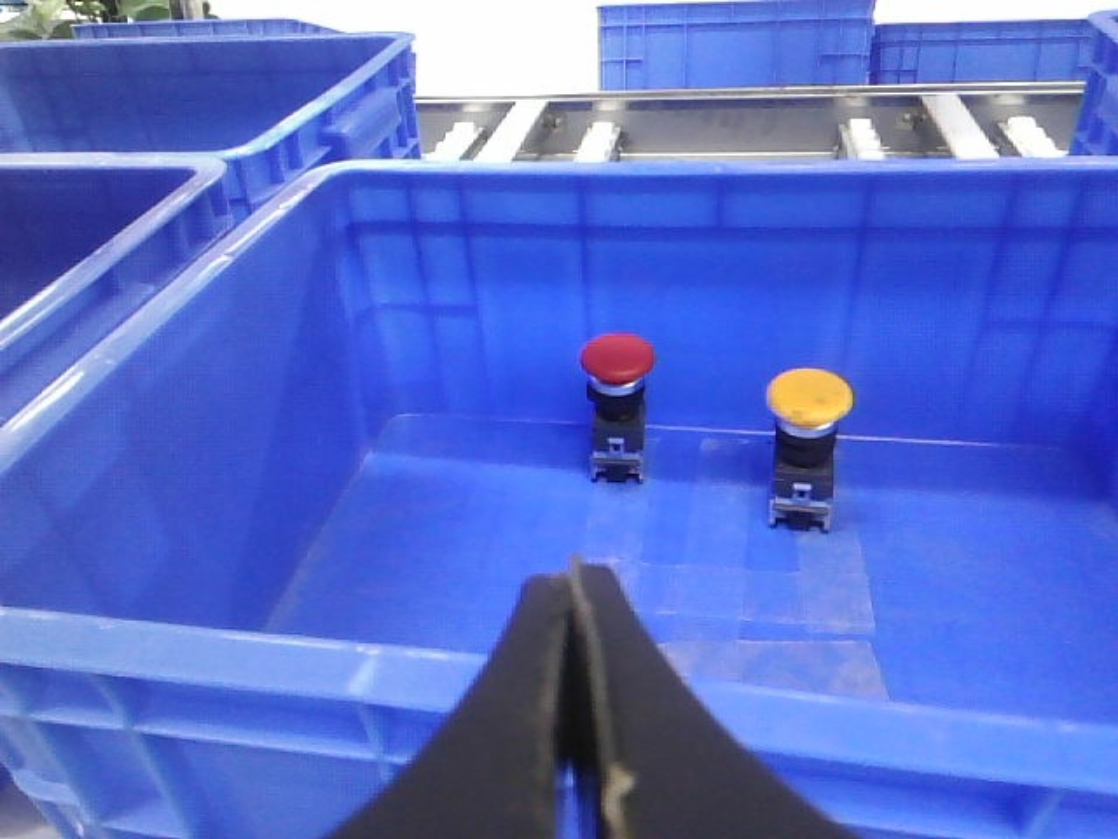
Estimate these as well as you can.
Question: After a horizontal flip of the picture, would the yellow button at pixel (809, 397) sit further to the right or left than the red-capped button at pixel (619, 357)?
Answer: left

Question: To push the yellow button at pixel (809, 397) toward the red-capped button at pixel (619, 357), which side of the yellow button at pixel (809, 397) does my hand go on, right or left, from the camera's view?
Answer: right

Question: If this photo were rotated a quarter turn anticlockwise, which part would the blue crate at pixel (759, 42) end up in, bottom or top?
Answer: top

Question: If the blue box at pixel (285, 506) is the target, which direction of camera turn would correct the aim, left or right?
Answer: left

